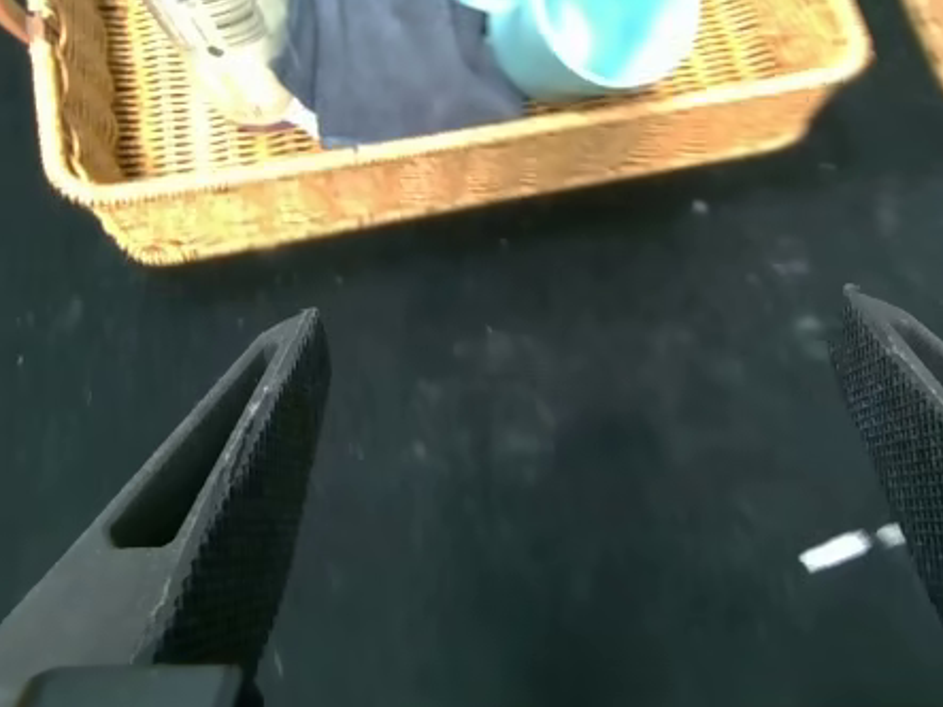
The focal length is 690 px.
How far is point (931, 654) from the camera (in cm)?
33.4
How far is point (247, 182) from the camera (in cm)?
30.1
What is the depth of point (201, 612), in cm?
7.4
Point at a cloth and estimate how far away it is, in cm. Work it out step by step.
Location: (392, 71)
Edge pixels: (292, 56), (490, 56)
Span in the image = 490 - 292 = 198 px
True span ~ 9.7 cm
Depth = focal length * true span / span in the image = 690 * 9.7 / 198 = 33.8 cm
